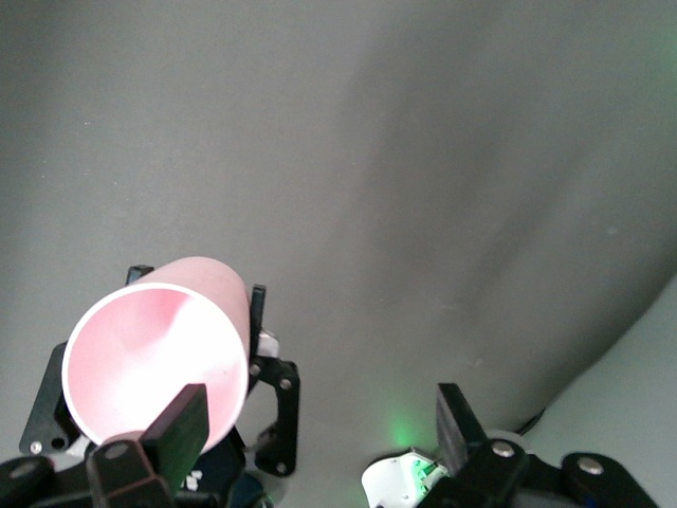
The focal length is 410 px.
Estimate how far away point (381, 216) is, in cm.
62.3
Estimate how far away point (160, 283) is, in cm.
17.3
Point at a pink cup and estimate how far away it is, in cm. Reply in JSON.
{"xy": [172, 330], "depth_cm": 23.0}
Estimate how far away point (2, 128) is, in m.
0.519
